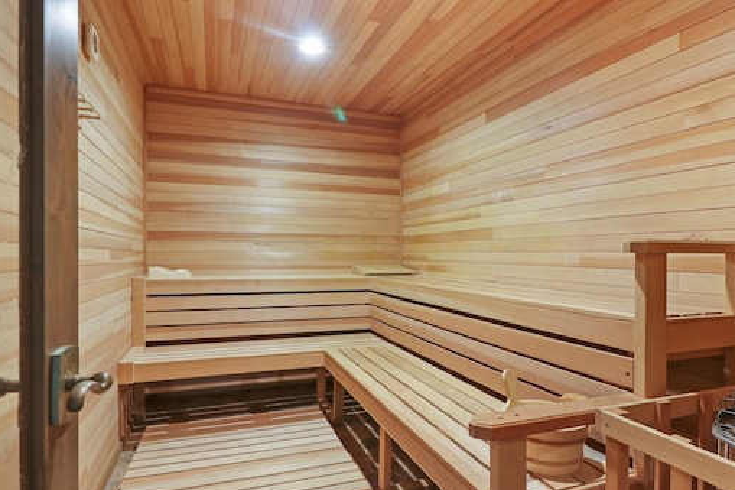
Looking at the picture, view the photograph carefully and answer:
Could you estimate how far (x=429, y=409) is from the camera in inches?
78.5

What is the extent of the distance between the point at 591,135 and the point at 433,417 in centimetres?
164

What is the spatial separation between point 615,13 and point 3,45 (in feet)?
8.14

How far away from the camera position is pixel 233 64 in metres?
3.64

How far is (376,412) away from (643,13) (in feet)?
7.44

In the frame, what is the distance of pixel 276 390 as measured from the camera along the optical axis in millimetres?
4143

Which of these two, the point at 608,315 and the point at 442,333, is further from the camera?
the point at 442,333

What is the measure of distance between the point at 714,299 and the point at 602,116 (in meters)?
1.05

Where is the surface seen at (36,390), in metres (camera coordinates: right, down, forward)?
(-0.52, 0.23, 0.76)

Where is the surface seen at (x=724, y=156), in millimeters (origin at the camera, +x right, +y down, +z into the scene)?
(1390, -343, 1712)

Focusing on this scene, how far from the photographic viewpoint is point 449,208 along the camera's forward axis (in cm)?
382

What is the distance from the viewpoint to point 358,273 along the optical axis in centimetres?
426

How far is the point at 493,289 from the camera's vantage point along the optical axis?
8.20ft

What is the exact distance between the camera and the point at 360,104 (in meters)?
4.50

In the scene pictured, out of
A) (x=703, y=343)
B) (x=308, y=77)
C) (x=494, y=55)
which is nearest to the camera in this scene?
(x=703, y=343)

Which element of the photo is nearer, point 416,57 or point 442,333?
point 442,333

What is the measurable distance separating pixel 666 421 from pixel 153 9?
3.29 metres

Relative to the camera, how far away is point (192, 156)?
13.9 feet

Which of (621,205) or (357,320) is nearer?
(621,205)

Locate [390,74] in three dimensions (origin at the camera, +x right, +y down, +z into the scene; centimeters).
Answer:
(19, -135, 372)

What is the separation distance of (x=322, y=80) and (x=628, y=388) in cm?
329

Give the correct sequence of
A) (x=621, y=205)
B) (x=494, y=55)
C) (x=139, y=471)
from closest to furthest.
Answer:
(x=621, y=205) → (x=139, y=471) → (x=494, y=55)

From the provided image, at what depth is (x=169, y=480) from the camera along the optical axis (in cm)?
250
